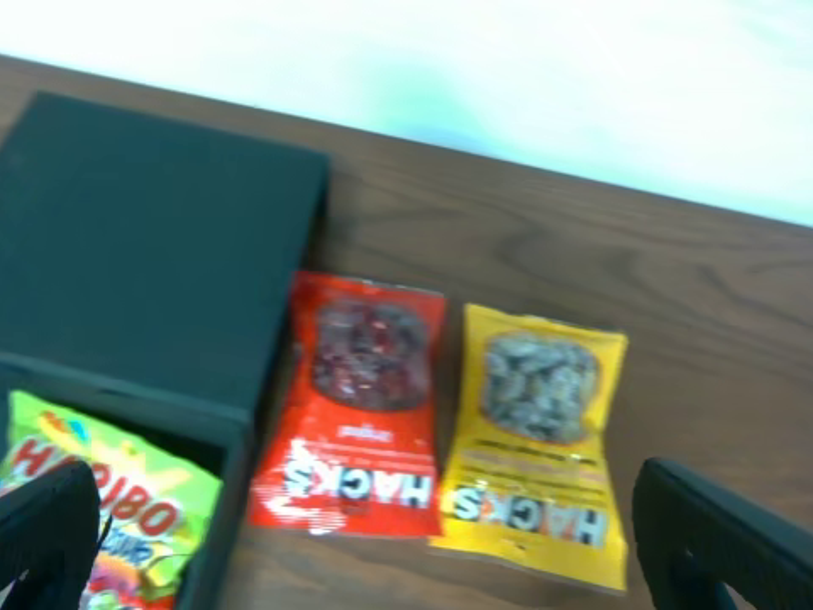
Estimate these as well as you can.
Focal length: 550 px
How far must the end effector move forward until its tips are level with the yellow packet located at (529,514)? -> 176 mm
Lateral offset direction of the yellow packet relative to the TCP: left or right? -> right
